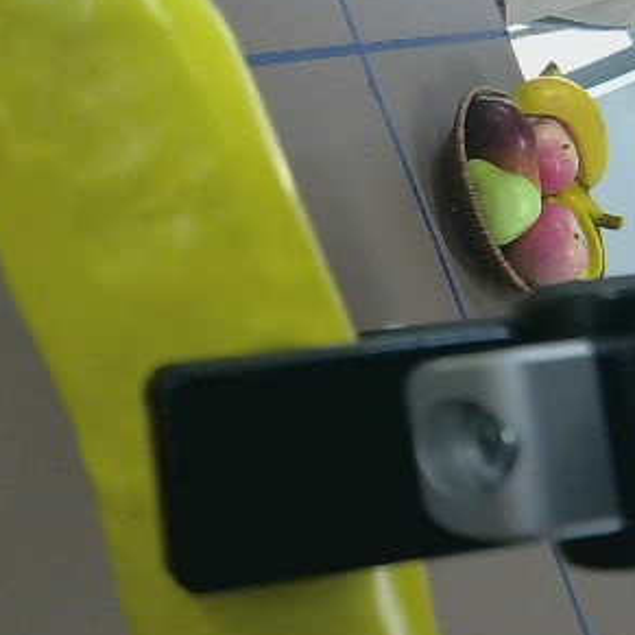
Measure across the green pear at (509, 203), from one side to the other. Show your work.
Actual size ≈ 6.9 cm
Edge pixels: (496, 166), (521, 234)
Size in the image = √((521 − 496)² + (234 − 166)²) = 72 px
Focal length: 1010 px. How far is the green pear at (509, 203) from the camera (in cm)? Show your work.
Depth = focal length × actual size / size in the image = 1010 × 6.9 / 72 = 96.8 cm
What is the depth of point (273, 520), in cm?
10.5
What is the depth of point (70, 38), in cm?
13.7
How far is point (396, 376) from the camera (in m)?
0.10
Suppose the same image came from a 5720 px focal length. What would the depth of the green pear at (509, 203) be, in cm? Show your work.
Depth = focal length × actual size / size in the image = 5720 × 6.9 / 72 = 548.2 cm
